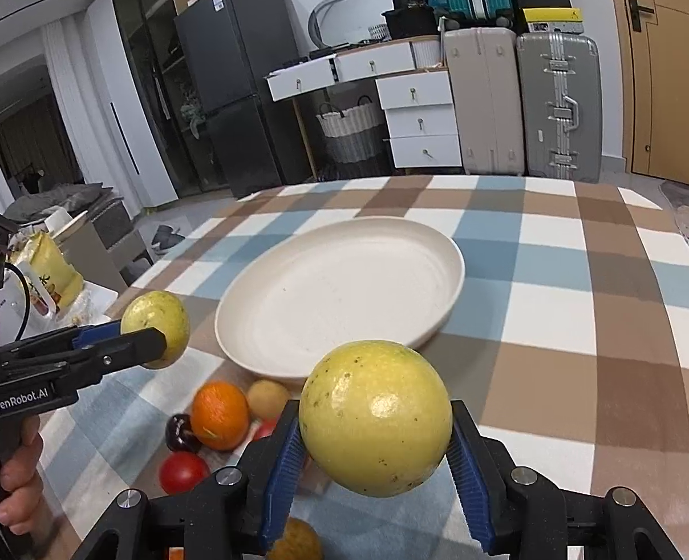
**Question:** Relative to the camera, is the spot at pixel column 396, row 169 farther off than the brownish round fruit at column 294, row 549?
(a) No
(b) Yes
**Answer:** (b) Yes

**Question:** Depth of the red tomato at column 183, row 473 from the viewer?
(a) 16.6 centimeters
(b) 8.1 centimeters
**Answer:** (a) 16.6 centimeters

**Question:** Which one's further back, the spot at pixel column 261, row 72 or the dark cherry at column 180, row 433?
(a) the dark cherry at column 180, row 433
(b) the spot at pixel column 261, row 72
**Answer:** (b) the spot at pixel column 261, row 72

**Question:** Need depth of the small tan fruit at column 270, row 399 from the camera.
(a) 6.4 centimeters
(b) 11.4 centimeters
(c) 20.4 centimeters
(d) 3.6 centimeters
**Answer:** (c) 20.4 centimeters

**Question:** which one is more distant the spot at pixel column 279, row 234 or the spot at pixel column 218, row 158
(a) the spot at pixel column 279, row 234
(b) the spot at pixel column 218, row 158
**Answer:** (b) the spot at pixel column 218, row 158

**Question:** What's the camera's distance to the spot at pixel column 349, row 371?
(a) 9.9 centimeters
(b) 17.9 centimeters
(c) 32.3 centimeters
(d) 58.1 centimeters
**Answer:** (a) 9.9 centimeters

